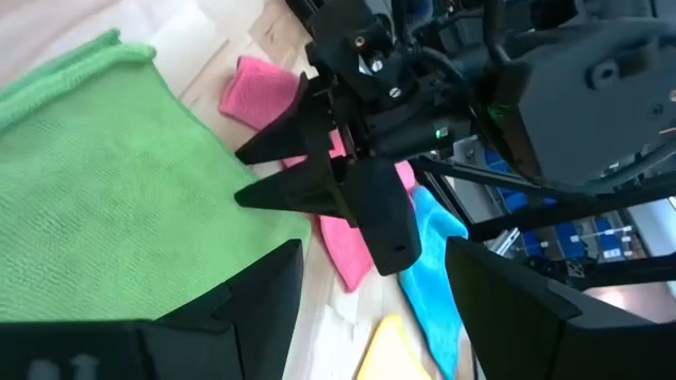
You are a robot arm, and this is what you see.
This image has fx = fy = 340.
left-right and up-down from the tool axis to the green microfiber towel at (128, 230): left by 120 millimetres / down by 22 millimetres
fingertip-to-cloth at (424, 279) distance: 341 millimetres
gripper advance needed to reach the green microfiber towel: 61 millimetres
